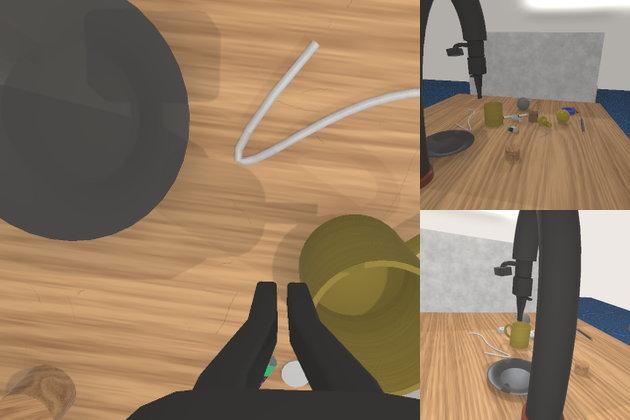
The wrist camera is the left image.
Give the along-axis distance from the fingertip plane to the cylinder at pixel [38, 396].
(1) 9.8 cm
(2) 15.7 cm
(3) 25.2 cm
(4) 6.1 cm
1
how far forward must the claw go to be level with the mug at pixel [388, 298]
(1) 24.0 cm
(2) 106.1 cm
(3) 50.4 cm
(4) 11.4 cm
4
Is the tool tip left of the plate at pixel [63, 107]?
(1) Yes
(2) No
2
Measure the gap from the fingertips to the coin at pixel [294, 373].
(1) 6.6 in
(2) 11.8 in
1
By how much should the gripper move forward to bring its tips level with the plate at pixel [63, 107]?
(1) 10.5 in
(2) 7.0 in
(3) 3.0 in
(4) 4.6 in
4
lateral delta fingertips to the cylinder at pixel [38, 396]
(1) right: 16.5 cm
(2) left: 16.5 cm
2
